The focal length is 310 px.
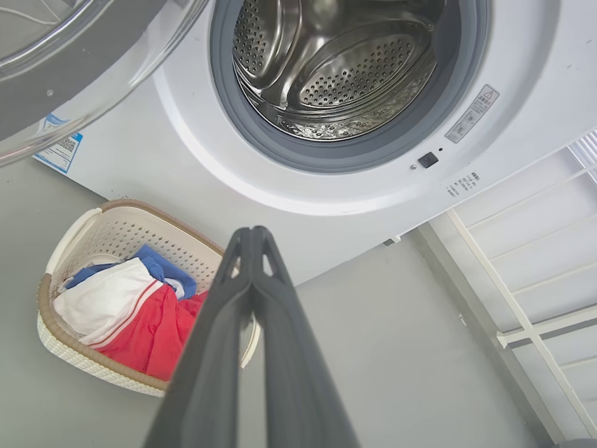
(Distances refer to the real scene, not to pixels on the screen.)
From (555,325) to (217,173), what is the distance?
1.686 metres

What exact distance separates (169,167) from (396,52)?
563 millimetres

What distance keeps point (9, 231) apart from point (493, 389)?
1843mm

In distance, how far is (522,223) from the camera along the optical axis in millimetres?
1609

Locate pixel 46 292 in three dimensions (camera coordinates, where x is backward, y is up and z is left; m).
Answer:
(-0.306, -0.077, 0.278)

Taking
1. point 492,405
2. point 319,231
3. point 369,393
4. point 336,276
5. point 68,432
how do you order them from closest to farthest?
1. point 68,432
2. point 319,231
3. point 369,393
4. point 336,276
5. point 492,405

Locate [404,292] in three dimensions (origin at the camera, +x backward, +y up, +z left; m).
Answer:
(-1.338, -0.288, -0.438)

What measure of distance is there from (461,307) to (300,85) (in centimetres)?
147.8

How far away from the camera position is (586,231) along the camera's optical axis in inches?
55.07

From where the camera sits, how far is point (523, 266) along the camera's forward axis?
1.565 m

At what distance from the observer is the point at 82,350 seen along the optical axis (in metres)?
0.315

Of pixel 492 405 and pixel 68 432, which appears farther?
pixel 492 405

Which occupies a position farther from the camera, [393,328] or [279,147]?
[393,328]

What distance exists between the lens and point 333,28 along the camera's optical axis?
680 mm

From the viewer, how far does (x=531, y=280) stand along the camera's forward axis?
1539mm

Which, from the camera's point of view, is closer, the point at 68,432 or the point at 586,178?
the point at 68,432

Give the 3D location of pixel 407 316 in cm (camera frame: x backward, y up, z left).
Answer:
(-124.6, -36.0, -42.0)

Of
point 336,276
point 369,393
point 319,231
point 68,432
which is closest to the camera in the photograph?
point 68,432

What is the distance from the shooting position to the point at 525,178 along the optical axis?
1.580 metres

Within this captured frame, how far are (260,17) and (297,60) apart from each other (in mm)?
126

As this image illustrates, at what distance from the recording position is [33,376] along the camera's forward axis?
377 millimetres

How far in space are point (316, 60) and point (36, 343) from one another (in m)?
0.775

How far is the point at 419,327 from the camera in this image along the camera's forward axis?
4.166 ft
